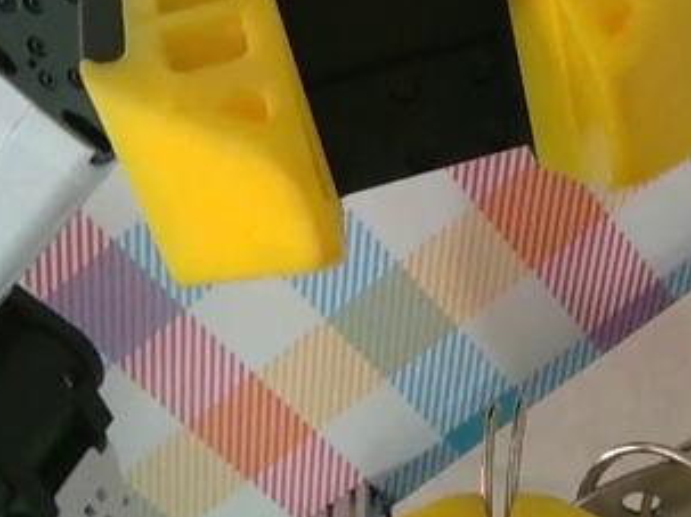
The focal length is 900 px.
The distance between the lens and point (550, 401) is 0.78 m.
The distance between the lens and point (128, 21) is 0.12 m.
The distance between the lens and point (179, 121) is 0.11 m.
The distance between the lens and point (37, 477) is 0.43 m.
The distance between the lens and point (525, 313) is 0.83 m.
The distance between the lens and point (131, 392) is 0.87 m.
